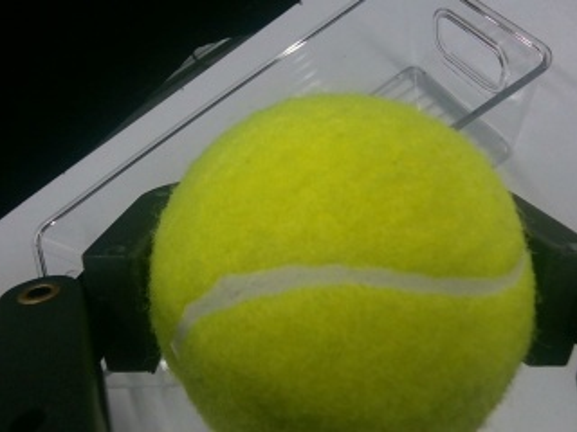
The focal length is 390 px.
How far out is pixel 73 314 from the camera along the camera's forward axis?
0.215 ft

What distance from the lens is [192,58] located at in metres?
1.347

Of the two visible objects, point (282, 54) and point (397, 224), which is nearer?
point (397, 224)

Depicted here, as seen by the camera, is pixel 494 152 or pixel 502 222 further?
pixel 494 152

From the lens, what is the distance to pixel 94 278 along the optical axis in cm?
7.3

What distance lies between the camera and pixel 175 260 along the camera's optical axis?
0.214 feet

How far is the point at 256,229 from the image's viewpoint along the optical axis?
0.059 m

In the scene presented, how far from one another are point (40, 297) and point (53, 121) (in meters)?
1.335

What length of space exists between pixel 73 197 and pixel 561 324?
1.133 ft

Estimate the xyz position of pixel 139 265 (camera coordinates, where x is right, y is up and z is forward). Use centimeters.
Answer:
(-2.8, -0.9, 7.3)

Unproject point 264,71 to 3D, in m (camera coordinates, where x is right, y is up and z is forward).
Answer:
(-0.013, 0.080, 0.215)

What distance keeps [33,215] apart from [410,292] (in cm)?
36.4

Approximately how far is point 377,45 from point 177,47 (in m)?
1.180

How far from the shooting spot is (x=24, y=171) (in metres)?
1.250

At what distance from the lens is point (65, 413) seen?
4.9 centimetres

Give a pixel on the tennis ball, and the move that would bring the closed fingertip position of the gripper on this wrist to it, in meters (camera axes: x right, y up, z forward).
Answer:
(338,270), offset (-0.004, -0.001, -0.056)

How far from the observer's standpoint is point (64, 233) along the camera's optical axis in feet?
0.747

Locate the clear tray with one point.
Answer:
[455,62]

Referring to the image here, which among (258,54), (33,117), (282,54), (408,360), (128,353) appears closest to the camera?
(408,360)
